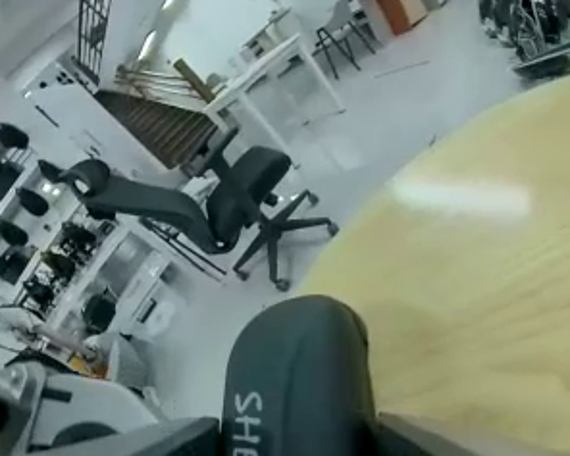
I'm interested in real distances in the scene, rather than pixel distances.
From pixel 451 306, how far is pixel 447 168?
112 millimetres

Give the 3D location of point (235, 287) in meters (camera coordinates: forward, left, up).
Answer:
(1.698, 0.297, -0.354)

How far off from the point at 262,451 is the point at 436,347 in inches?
3.66

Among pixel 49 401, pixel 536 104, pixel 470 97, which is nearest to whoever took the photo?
pixel 49 401

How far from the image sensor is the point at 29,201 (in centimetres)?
166.4

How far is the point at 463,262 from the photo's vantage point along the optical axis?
14.3 centimetres

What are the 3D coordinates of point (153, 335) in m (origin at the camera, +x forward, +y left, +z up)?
(1.986, 1.009, -0.793)

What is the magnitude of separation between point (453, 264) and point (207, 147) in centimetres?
158.1

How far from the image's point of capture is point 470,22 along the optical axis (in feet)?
7.47

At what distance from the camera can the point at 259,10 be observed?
3940 millimetres

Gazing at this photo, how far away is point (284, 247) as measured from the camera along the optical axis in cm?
162.4

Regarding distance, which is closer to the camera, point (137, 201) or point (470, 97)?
point (137, 201)

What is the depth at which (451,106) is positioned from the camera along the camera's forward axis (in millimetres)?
1561

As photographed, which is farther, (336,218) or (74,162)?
(74,162)

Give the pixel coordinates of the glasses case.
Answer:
(291, 345)

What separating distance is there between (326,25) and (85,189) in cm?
292.9

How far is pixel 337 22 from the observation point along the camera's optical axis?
2.87 m

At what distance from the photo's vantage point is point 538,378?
0.08 metres
